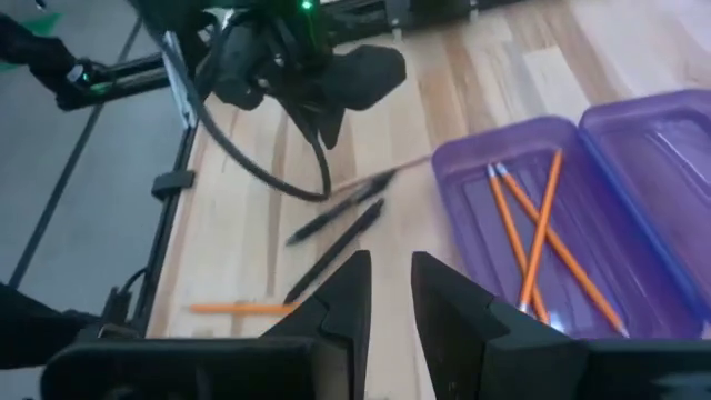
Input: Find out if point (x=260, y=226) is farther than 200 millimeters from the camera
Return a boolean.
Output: True
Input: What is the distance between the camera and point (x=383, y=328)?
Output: 320 millimeters, roughly.
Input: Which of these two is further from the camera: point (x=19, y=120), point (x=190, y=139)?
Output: Probably point (x=19, y=120).
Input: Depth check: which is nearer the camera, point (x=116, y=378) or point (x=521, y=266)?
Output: point (x=116, y=378)
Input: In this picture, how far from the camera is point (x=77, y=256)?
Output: The depth is 1640 millimeters.
